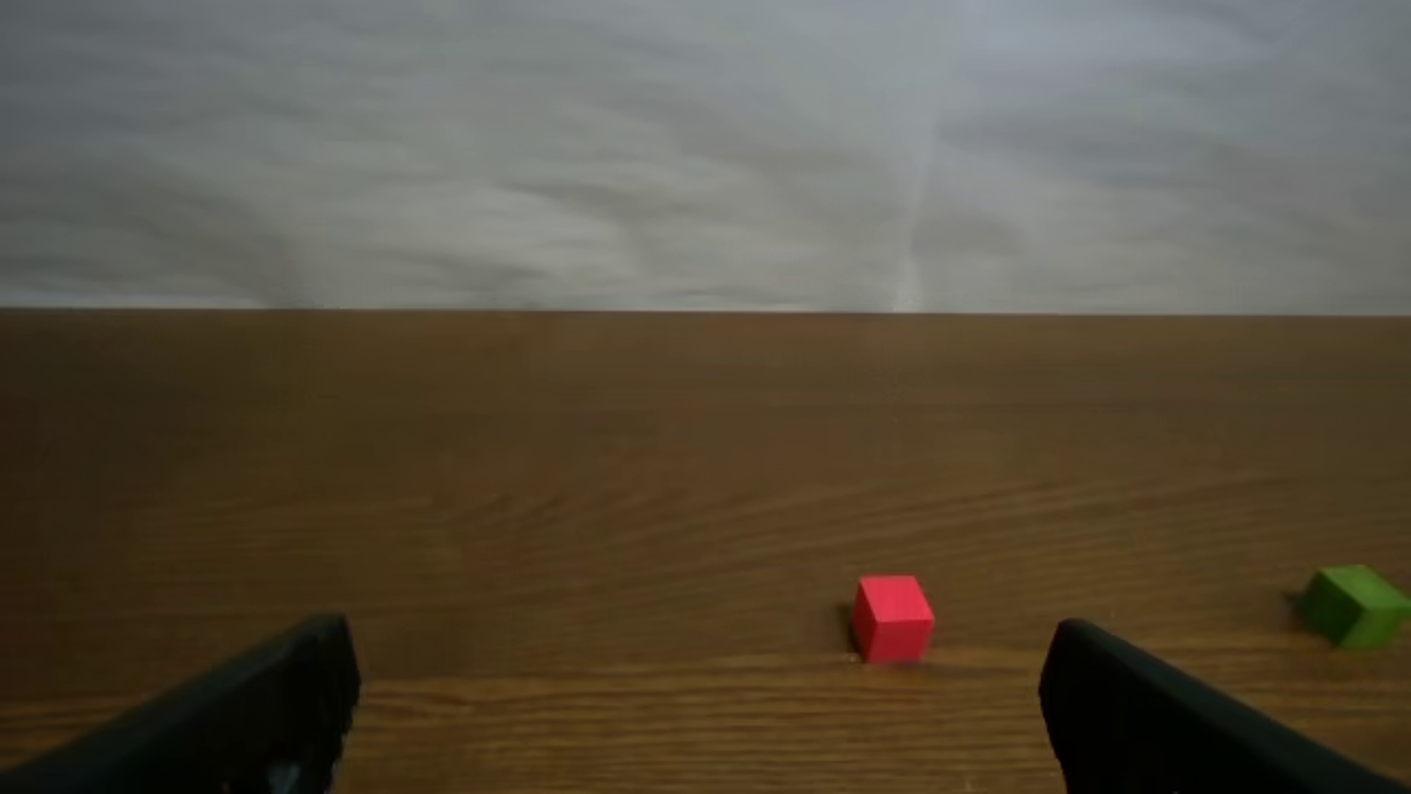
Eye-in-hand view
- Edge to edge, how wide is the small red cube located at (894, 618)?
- I'd say 34mm.
